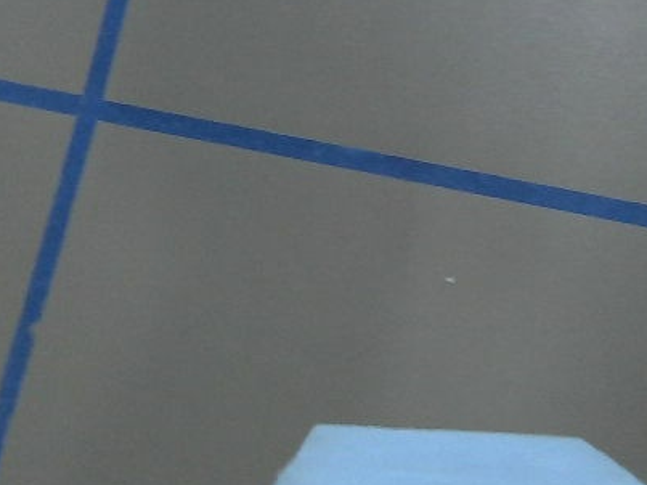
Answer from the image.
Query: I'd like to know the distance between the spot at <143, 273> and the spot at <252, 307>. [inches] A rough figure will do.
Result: 2 inches
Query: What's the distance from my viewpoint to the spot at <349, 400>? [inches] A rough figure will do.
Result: 13 inches
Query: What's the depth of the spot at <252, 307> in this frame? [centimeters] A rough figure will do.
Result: 33 centimeters
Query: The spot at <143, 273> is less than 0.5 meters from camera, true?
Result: yes
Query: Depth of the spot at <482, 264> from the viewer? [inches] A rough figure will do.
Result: 13 inches
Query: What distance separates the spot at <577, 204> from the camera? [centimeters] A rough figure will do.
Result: 32 centimeters
